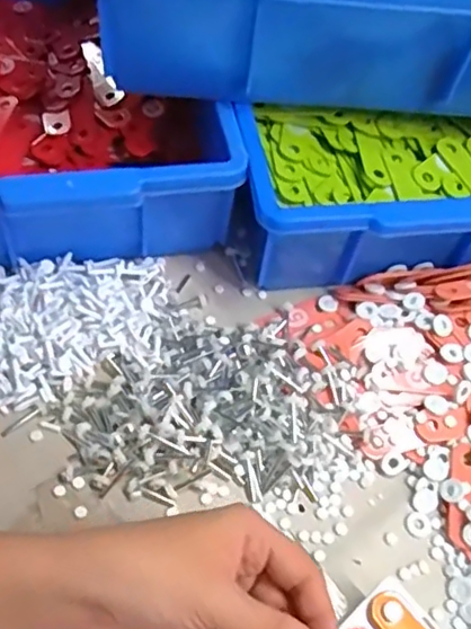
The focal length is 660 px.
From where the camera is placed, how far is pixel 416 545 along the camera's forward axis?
422mm

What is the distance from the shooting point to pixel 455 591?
0.41 meters

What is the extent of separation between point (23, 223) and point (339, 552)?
30.3 cm

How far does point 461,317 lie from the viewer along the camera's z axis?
0.51 meters

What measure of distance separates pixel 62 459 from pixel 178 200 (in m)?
0.19

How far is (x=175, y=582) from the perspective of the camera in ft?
0.97

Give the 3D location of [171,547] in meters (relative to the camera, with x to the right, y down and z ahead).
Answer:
(-0.030, 0.112, 0.305)

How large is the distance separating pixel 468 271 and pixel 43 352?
0.33 m

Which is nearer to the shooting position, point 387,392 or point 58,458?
point 58,458

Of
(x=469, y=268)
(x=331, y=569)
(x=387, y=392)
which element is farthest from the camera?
(x=469, y=268)

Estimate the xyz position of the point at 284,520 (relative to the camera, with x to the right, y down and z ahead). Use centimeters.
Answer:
(3.2, 13.5, 42.2)

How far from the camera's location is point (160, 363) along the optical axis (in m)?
0.46

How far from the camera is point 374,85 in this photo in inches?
19.68

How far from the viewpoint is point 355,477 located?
17.45 inches

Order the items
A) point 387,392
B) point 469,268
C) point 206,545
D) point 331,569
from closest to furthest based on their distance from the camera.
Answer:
1. point 206,545
2. point 331,569
3. point 387,392
4. point 469,268

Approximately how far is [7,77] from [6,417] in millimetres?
306

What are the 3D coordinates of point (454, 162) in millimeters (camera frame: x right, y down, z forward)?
(170, -115, 530)

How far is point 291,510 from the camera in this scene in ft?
1.40

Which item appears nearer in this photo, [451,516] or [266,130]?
[451,516]

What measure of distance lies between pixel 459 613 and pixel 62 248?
0.37 meters

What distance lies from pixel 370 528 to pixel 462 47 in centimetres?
32.9

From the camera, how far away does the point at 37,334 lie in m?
0.45

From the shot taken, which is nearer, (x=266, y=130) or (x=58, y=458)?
(x=58, y=458)
